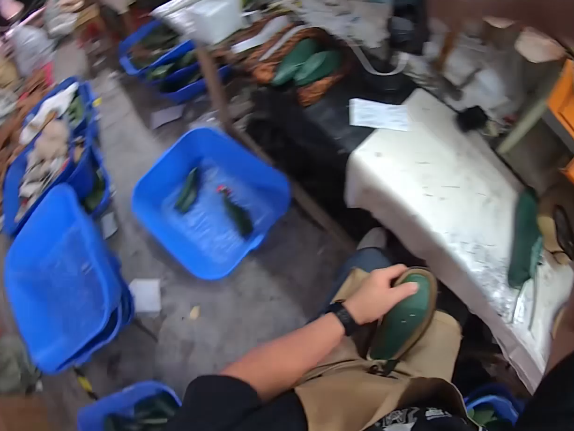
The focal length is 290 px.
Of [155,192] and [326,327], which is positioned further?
[155,192]

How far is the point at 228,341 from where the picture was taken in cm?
109.6

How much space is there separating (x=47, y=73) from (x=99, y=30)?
2.067 feet

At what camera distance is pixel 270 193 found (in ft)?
3.891

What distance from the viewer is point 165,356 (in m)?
1.059

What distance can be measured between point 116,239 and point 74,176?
0.453 meters

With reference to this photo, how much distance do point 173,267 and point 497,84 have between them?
135.2 cm

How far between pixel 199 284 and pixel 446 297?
945 mm

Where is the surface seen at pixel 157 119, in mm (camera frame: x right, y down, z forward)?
(-692, -511, 1376)

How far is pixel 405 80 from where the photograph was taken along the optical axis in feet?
1.987

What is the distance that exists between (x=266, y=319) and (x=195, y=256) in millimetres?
395

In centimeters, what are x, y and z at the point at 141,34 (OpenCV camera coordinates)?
(-85.2, -106.3, 129.7)

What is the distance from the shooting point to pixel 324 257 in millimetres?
1154

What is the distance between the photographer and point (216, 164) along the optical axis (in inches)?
50.41

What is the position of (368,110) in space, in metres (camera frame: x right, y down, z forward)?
(0.179, -0.223, 0.578)

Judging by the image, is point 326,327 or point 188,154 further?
point 188,154

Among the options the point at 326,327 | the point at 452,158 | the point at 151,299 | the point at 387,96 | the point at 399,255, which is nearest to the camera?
the point at 326,327

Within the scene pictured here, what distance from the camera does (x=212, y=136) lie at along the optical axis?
1247mm

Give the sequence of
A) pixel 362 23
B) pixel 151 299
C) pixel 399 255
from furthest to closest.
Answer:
pixel 151 299
pixel 399 255
pixel 362 23

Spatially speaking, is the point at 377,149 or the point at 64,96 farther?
the point at 64,96

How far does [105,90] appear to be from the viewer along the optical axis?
1489mm

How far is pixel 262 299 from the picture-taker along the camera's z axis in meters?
1.144

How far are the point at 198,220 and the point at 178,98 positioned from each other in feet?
2.143
